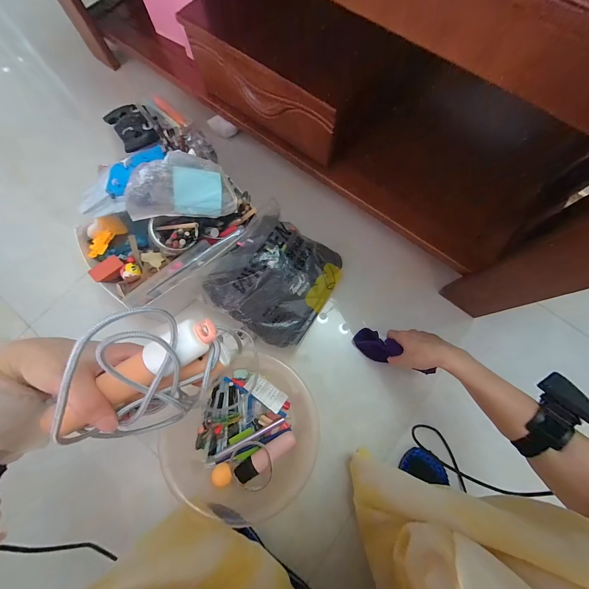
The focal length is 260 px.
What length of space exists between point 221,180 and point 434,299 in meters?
0.549

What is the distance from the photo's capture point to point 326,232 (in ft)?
2.368

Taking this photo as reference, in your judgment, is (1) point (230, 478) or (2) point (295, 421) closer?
(1) point (230, 478)

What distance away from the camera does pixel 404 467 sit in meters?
0.519

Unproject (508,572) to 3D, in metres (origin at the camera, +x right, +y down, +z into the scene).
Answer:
(0.161, 0.209, 0.194)

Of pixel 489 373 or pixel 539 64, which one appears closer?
pixel 539 64

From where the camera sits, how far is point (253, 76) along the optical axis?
548 millimetres

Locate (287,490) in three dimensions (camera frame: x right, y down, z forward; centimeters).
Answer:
(-1.4, 38.9, 51.4)

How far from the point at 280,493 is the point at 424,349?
39.8 cm

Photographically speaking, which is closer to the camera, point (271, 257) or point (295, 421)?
point (271, 257)

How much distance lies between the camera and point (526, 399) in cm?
34.7

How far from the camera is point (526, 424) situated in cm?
33.0

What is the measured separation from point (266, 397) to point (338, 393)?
0.529 ft

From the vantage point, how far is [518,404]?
34.1cm

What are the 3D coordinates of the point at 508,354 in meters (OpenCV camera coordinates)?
(0.698, 0.195, 0.841)

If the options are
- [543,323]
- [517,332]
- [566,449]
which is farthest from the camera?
[517,332]

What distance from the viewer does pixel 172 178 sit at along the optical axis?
1.376ft

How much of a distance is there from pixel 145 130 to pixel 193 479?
0.790m

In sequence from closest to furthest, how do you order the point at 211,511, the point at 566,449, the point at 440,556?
the point at 440,556 < the point at 566,449 < the point at 211,511

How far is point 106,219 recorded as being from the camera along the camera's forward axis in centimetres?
54.8

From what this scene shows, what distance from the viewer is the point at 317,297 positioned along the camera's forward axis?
526 millimetres

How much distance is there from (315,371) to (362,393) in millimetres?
116

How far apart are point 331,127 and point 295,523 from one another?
2.542ft
